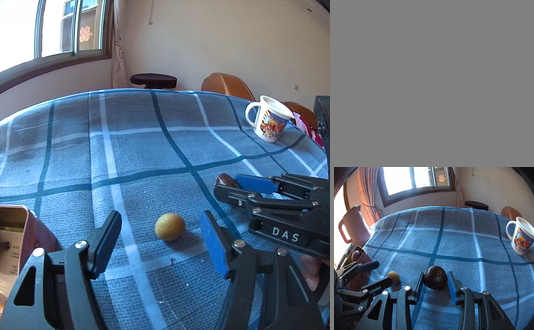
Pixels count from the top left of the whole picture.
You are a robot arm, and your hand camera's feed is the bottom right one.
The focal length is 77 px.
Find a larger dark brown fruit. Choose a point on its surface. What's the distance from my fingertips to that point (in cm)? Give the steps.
Where the fingertips would meet: pixel (435, 274), depth ≈ 12.9 cm
Larger dark brown fruit: pixel (435, 279), depth ≈ 11.0 cm
Forward = object depth − fingertip depth = 11.0 − 12.9 = -1.9 cm
Right of the fingertips ≈ 0.0 cm
Down from the fingertips ≈ 0.2 cm
Distance = √(forward² + right² + down²) = √((-1.9)² + 0.0² + 0.2²) = 1.9 cm
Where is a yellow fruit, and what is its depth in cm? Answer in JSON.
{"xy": [393, 277], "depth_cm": 12.5}
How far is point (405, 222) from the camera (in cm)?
27.7
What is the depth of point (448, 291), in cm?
11.6
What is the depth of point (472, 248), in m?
0.172
